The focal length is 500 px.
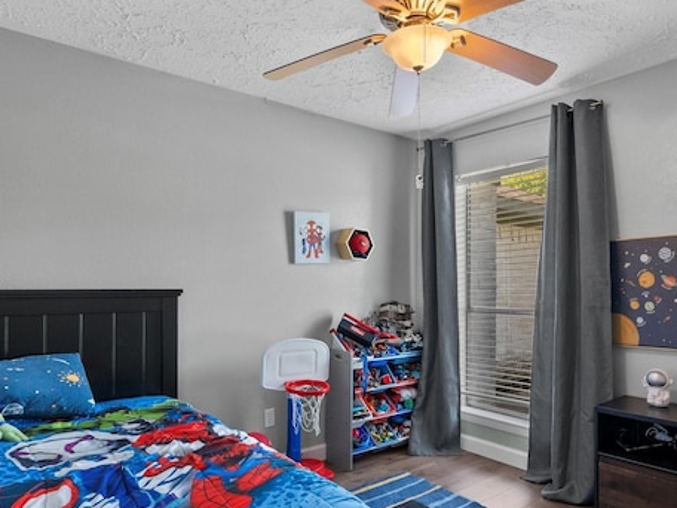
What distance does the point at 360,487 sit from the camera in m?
3.02

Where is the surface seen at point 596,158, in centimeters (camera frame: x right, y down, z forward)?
(150, -56, 285)

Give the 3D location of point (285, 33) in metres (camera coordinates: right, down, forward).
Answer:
(-0.24, -1.04, 2.52)

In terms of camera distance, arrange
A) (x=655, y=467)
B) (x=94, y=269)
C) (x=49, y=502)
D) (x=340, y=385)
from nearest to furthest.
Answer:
(x=49, y=502) < (x=655, y=467) < (x=94, y=269) < (x=340, y=385)

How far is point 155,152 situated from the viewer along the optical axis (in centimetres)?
307

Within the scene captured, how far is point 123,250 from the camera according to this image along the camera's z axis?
294cm

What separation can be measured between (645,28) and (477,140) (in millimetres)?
1534

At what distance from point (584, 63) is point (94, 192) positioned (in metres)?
2.73

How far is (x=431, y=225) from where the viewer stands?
3.84 meters

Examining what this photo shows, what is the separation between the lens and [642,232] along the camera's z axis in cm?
269

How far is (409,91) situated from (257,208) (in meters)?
1.46

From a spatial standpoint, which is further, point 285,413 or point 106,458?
point 285,413

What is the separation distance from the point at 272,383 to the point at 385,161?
1.96 metres

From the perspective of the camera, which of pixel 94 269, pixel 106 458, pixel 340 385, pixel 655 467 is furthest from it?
pixel 340 385

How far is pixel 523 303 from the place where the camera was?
11.3 feet

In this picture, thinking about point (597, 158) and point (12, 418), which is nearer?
point (12, 418)

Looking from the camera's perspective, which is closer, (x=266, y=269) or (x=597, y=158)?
(x=597, y=158)

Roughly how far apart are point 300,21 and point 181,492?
1999mm

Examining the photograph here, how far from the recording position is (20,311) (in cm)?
258

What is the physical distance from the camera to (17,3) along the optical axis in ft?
7.90

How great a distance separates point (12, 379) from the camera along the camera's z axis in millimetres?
2293

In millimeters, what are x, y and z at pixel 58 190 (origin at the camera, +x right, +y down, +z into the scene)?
(-1419, -313, 2777)

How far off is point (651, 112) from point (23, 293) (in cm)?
339
